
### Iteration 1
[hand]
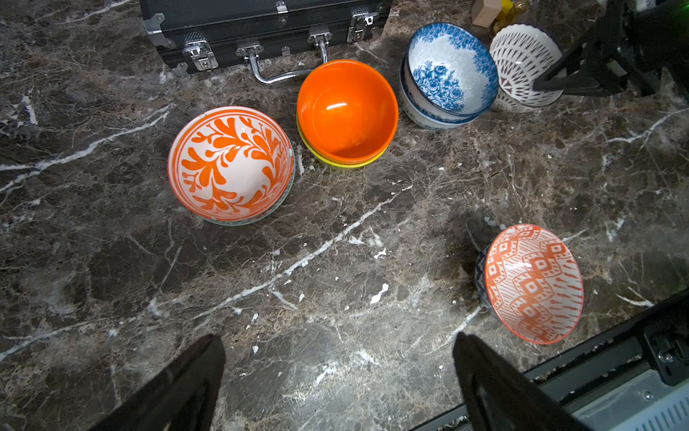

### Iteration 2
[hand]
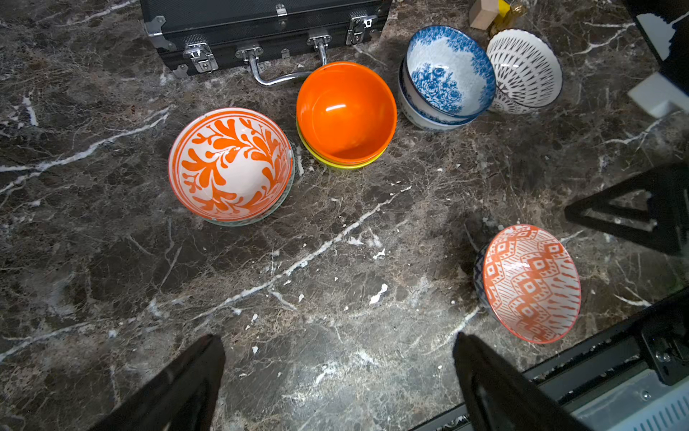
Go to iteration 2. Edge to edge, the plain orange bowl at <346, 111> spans 11.0 cm.
